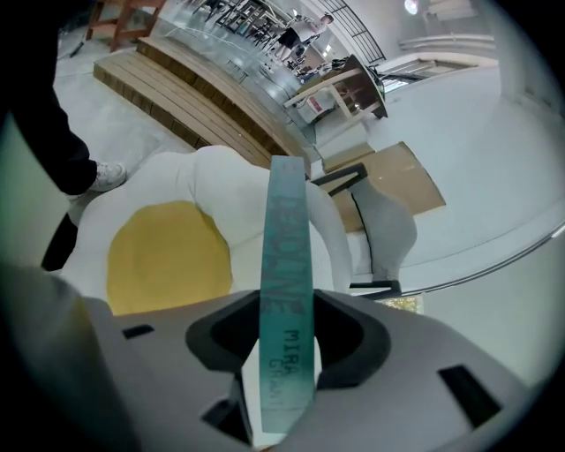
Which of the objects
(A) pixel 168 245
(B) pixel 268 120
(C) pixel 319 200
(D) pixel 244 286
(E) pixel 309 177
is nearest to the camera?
(A) pixel 168 245

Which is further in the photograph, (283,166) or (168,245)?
(168,245)

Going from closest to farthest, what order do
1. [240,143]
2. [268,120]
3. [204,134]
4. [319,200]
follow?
[319,200] < [204,134] < [240,143] < [268,120]

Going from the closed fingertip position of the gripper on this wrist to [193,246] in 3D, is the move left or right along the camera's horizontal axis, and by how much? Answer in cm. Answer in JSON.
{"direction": "left", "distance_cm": 24.2}

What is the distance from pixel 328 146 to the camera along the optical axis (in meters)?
1.184

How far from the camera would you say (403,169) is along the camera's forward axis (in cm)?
65.9

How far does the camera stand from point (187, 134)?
52.1 centimetres

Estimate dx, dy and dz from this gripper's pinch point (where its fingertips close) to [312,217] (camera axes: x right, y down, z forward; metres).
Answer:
(0.088, -0.076, 0.289)

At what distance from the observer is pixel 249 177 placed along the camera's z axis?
38.2cm

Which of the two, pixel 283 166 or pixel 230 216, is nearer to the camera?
pixel 283 166

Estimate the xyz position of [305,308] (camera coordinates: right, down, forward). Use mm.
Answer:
(14, 59, 84)

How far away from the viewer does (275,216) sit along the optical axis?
10.8 cm

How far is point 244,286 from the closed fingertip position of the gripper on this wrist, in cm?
32.1

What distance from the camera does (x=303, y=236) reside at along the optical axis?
4.09 inches

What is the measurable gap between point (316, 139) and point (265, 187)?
1417 mm

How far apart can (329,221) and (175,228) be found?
48.3 cm

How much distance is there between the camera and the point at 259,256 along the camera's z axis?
1.243 feet

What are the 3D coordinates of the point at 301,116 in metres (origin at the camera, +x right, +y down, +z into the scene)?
(0.196, -1.316, 1.346)

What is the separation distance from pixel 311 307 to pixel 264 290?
0.035 meters

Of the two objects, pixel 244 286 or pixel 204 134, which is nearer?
pixel 244 286

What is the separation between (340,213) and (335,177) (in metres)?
0.425

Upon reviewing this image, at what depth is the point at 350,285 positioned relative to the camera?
0.541 meters

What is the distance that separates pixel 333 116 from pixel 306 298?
7.182 feet

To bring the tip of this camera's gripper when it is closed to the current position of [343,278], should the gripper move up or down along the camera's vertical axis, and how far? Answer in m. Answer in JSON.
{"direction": "down", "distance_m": 0.141}

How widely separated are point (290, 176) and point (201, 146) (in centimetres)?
74.3

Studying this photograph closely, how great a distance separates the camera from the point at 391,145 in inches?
33.63

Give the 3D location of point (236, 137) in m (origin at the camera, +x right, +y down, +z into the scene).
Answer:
(-0.307, -0.549, 0.713)
